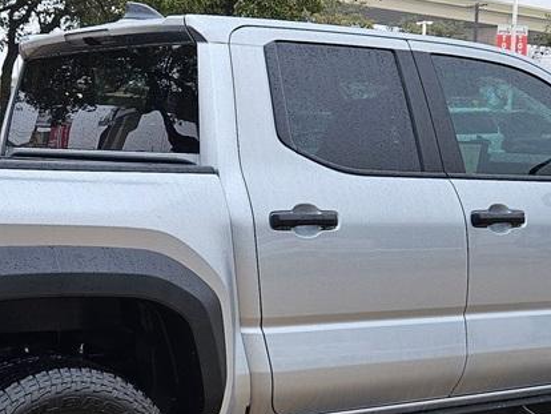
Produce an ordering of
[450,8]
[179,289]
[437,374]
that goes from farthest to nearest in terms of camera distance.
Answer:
1. [450,8]
2. [437,374]
3. [179,289]

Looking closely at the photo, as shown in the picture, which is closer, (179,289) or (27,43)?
(179,289)

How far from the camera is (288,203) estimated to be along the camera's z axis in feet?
12.1

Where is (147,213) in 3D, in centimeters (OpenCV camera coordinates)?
(-38, 2, 337)

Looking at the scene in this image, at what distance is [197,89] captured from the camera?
148 inches

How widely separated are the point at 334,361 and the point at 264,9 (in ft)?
45.6

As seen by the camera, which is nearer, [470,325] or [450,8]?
[470,325]

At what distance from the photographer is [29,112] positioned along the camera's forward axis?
4.53 metres

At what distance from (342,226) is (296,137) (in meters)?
0.34

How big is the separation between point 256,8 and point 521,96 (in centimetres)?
1297

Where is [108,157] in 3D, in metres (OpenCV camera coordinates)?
(-0.59, -0.17, 4.00)

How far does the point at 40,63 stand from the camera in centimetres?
453

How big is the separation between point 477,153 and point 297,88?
2.72 feet

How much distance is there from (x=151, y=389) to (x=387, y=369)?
82 centimetres

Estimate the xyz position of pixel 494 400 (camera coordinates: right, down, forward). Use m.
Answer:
(0.83, 0.73, 4.36)

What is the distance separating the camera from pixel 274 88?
12.7 ft

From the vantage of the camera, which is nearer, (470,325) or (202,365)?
(202,365)

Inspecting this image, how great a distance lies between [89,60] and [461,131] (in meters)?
1.41

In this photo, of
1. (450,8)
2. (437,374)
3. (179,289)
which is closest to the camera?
(179,289)

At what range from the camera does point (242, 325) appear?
11.8 feet

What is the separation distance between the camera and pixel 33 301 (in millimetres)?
3357

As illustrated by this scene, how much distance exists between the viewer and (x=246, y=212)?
11.8ft

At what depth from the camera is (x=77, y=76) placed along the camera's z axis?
432cm
